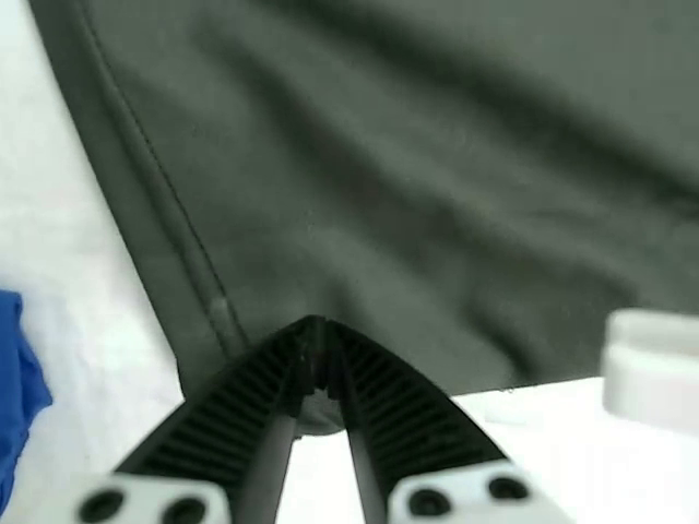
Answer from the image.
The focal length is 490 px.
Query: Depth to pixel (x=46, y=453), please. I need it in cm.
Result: Its depth is about 17.6 centimeters.
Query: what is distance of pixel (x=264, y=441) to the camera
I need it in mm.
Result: Estimated at 87 millimeters.
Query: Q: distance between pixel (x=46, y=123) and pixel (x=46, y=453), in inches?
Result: Roughly 4.5 inches in a straight line.
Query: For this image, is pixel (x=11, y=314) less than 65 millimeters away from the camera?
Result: nope
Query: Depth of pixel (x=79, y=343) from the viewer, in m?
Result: Roughly 0.162 meters.
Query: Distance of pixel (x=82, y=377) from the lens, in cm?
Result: I'd estimate 16.6 centimeters.
